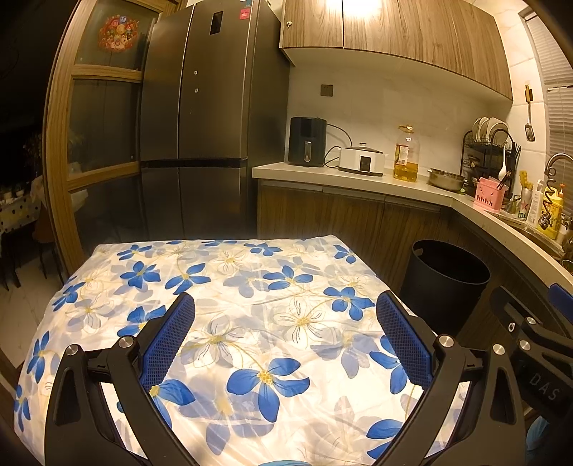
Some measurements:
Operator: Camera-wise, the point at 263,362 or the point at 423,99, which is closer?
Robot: the point at 263,362
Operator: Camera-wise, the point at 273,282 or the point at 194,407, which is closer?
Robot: the point at 194,407
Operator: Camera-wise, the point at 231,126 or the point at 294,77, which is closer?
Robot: the point at 231,126
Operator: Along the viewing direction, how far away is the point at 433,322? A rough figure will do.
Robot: roughly 38 cm
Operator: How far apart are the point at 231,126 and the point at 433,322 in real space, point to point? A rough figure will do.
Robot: roughly 98 cm
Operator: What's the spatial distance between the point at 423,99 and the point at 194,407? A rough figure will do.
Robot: roughly 180 cm
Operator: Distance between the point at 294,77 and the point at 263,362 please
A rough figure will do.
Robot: roughly 164 cm
